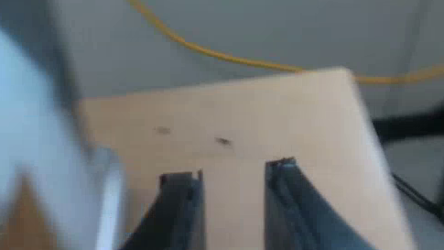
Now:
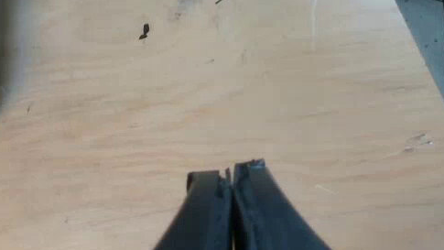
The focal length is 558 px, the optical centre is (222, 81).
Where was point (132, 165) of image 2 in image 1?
out of view
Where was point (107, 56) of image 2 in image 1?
out of view
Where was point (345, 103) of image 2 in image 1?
out of view
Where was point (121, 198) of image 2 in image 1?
out of view
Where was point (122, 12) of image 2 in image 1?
out of view
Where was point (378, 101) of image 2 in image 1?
out of view
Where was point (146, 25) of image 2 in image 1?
out of view
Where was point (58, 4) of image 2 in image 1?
out of view
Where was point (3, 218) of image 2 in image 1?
out of view
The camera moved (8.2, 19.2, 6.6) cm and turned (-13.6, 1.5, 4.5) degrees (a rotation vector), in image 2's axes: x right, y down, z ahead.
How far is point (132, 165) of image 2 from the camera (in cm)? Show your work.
Match in image 1: out of view, so can't triangulate
Estimated depth ≈ 31.2 cm
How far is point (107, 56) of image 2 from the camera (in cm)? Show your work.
Match in image 1: out of view, so can't triangulate
Estimated depth ≈ 36.1 cm
